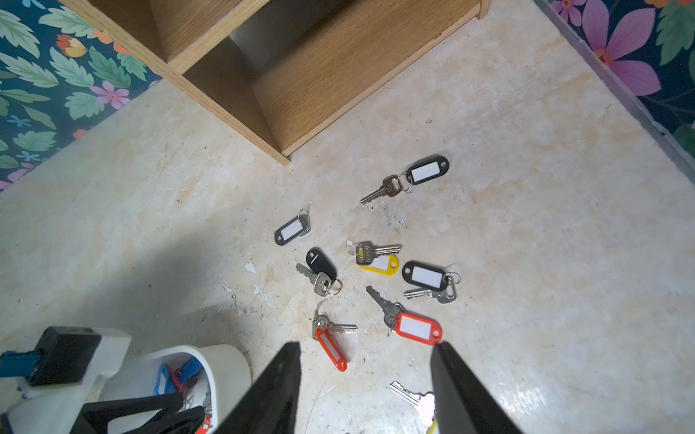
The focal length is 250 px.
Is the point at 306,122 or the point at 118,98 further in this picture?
the point at 118,98

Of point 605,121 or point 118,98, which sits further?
point 118,98

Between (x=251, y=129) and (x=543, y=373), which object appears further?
(x=251, y=129)

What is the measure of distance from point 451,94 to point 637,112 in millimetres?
182

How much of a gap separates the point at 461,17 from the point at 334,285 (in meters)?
0.34

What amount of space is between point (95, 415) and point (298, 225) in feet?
0.76

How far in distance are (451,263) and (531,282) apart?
2.84 inches

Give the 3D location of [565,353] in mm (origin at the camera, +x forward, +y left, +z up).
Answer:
(214, -191, -111)

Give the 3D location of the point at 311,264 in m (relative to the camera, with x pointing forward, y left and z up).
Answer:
(0.309, 0.044, -0.054)

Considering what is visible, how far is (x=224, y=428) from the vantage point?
6.3 cm

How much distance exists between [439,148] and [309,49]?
9.61 inches

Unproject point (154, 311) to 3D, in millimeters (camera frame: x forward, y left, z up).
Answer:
(378, 282, -129)

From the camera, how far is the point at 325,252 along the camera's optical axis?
0.31 metres

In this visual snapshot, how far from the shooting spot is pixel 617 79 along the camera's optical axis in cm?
27.2

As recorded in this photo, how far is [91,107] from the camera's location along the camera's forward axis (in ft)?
1.68

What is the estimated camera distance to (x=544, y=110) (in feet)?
0.86

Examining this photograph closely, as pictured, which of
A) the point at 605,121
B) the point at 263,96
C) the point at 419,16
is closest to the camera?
the point at 605,121

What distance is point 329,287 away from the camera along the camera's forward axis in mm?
295

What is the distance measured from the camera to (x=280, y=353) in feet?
0.31

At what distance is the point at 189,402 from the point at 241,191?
10.14 inches

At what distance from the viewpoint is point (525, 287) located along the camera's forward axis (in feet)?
0.77

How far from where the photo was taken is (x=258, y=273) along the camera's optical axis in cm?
33.3

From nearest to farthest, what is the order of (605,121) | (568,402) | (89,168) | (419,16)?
(568,402) < (605,121) < (419,16) < (89,168)
